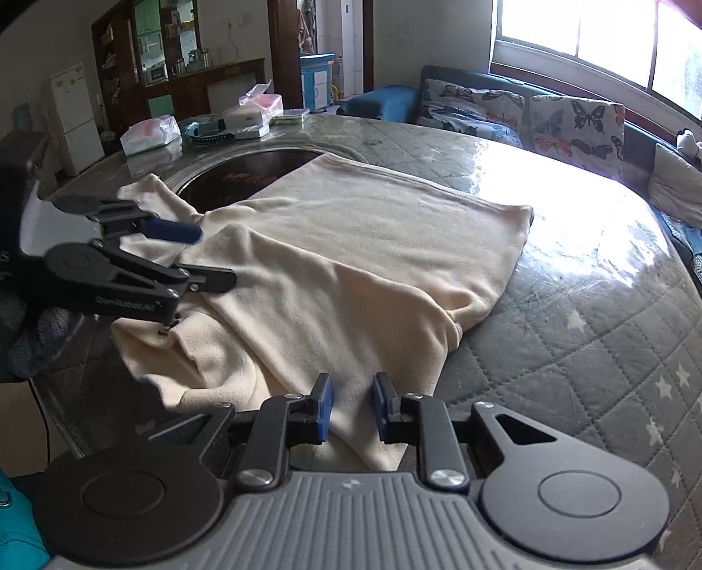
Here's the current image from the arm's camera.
whether the point at (202,156) is farther from the viewer than the point at (92,215)
(yes/no)
=> yes
What is the distance between the camera and the round table @ (571,333)? Roughly is fine.
=> 20 cm
Estimate how far from the lens the point at (549,293) is. Roughly is fine.
=> 23 cm
What is the Euclidean distance between the round table @ (571,333) and the point at (562,395)? Roughly is fine.
=> 6 cm
